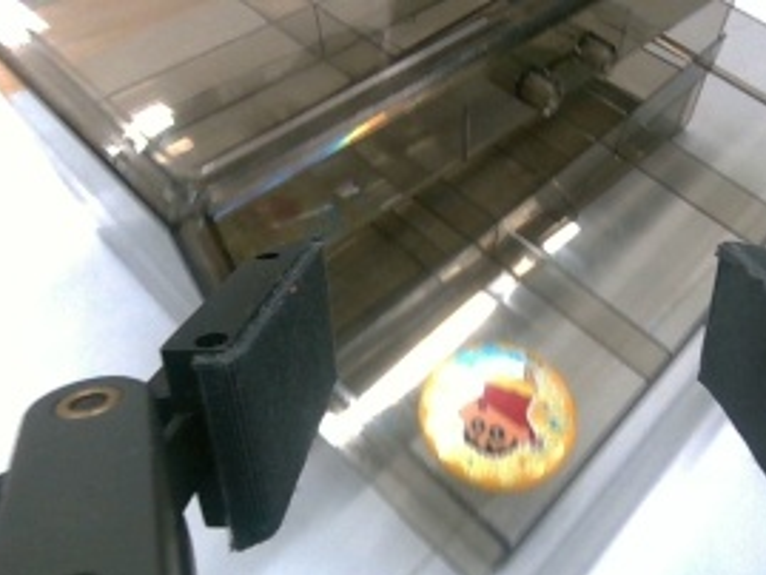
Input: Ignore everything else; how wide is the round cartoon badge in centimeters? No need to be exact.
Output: 4
